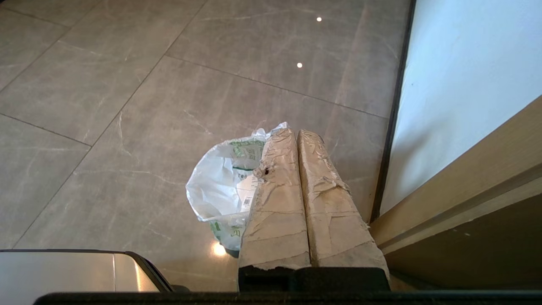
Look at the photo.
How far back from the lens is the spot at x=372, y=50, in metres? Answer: 1.040 m
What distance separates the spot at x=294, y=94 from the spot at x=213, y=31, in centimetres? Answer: 44.0 cm
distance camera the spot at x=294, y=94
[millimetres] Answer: 924 mm
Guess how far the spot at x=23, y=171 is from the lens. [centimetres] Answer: 76.6 cm
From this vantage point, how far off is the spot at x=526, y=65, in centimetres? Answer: 30.9 cm
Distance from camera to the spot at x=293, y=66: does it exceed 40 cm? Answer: yep
